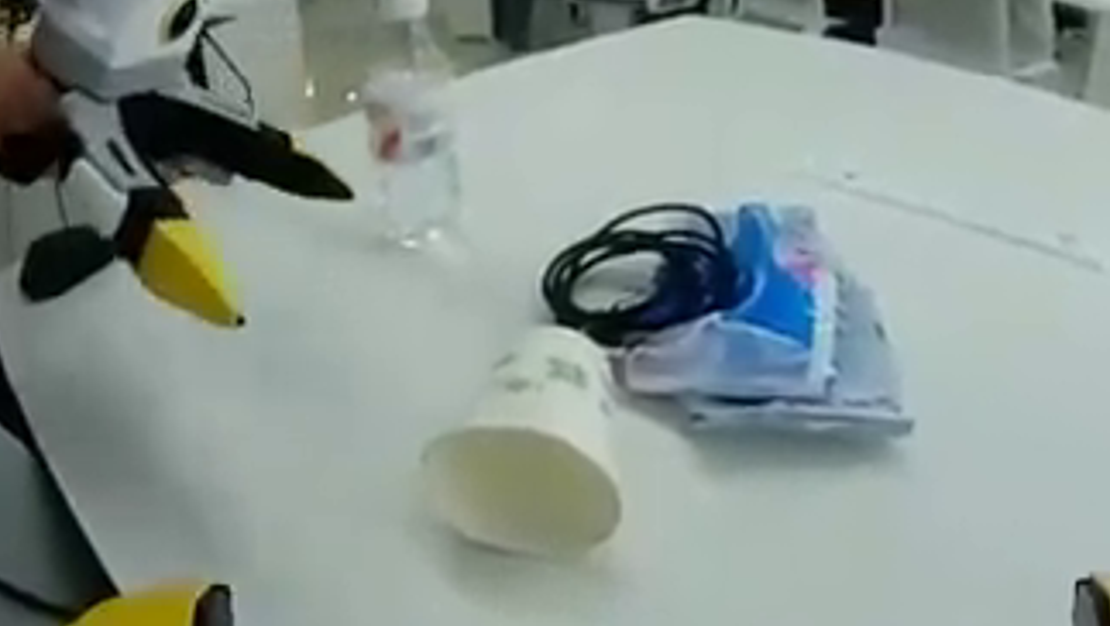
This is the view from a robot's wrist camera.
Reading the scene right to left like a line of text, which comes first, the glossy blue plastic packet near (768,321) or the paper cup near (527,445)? the glossy blue plastic packet
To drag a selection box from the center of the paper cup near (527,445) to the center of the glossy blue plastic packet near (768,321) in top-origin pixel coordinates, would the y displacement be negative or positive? negative
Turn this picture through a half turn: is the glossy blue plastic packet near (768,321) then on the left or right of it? left
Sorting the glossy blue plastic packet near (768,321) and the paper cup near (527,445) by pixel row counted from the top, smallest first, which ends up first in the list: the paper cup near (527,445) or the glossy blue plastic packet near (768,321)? the glossy blue plastic packet
